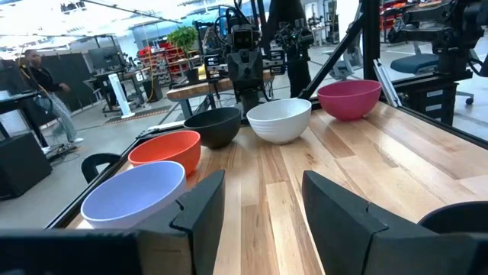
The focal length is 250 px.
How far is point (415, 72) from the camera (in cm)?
271.3
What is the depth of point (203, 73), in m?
2.001
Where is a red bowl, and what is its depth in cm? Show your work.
Pixel: (348, 98)
Endpoints: (319, 100), (377, 100)
Span in the image = 377 - 319 = 58 px
Physical span ~ 13.6 cm
Depth = focal length * physical span / span in the image = 250 * 13.6 / 58 = 58.6 cm
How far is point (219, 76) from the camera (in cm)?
182.7
